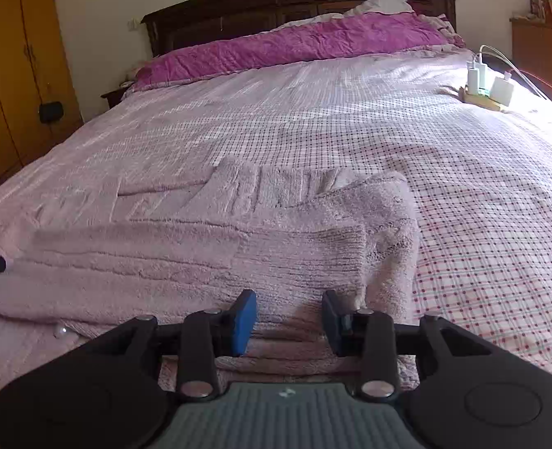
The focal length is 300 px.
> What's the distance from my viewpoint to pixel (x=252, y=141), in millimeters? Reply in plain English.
Relative to the camera, pixel (x=252, y=141) sits at a depth of 390 mm.
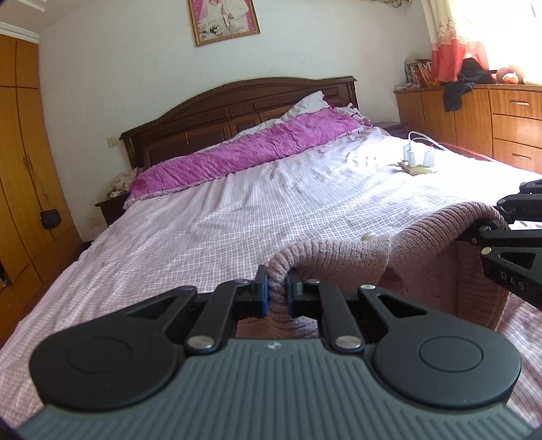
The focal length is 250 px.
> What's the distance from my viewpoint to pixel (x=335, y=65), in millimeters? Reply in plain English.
Relative to the camera, pixel (x=335, y=65) sits at a depth of 1990 mm.
